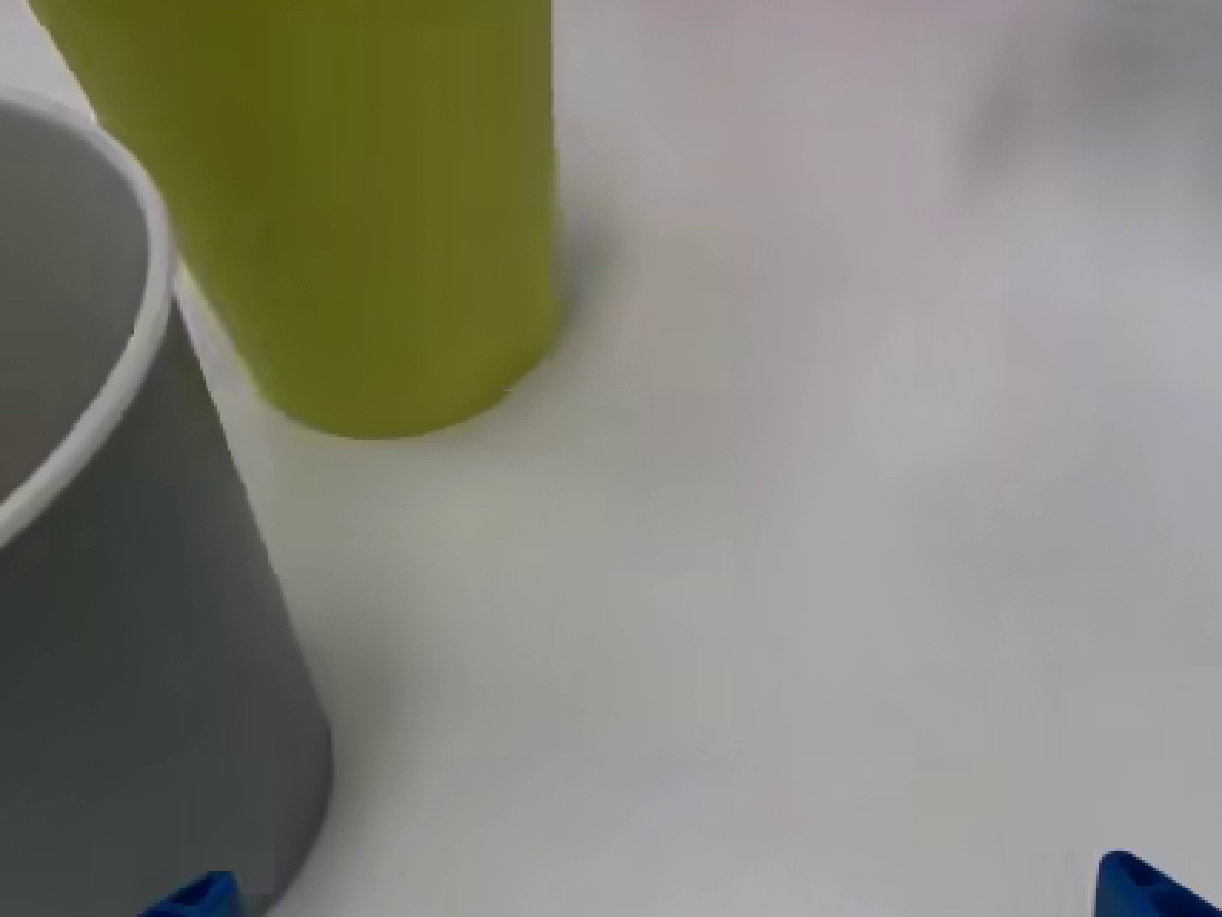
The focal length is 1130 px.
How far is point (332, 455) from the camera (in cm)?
51.1
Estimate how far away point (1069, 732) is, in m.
0.421
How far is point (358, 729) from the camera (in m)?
0.432
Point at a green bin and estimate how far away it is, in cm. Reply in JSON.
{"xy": [344, 92], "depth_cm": 37.3}
